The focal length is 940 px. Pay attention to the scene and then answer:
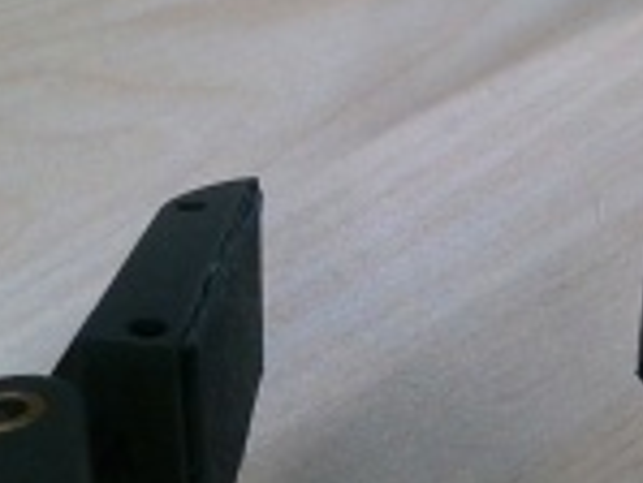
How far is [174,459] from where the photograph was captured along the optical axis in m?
0.076

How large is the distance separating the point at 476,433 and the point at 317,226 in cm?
3.9

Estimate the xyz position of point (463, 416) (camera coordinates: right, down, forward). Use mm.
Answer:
(20, 24, 127)

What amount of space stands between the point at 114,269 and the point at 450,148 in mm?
55

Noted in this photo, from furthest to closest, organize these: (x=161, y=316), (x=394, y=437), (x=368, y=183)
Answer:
(x=368, y=183) > (x=394, y=437) > (x=161, y=316)

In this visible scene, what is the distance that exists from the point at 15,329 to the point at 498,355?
0.223 feet

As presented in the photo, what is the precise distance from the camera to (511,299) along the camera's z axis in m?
0.135

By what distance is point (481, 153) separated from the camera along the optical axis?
14.9cm

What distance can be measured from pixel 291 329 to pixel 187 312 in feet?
0.190

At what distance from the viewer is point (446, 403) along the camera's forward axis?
0.420 ft

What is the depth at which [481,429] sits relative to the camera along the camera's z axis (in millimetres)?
126

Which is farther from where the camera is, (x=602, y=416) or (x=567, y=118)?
(x=567, y=118)

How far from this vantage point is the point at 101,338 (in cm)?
7.4

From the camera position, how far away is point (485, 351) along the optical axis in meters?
0.132

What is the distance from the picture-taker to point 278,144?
150 mm

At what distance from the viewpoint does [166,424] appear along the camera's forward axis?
2.95 inches

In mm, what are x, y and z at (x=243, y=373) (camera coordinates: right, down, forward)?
(-7, 13, 93)

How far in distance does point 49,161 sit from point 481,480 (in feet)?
0.267

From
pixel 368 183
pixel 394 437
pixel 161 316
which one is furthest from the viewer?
pixel 368 183

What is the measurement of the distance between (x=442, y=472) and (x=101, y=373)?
62 mm

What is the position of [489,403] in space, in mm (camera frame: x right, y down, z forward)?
(23, 22, 128)

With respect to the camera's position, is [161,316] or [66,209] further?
[66,209]

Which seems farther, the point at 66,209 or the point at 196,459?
the point at 66,209
